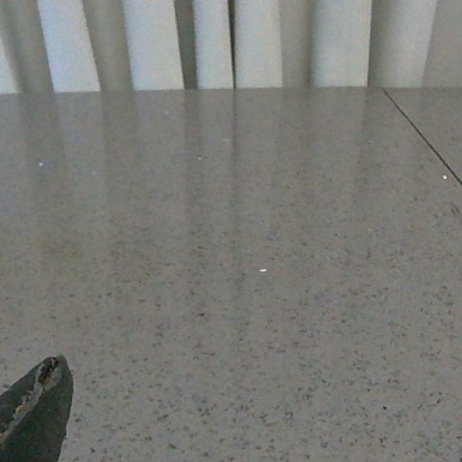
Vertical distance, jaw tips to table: 125 millimetres
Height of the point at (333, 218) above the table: 0 millimetres
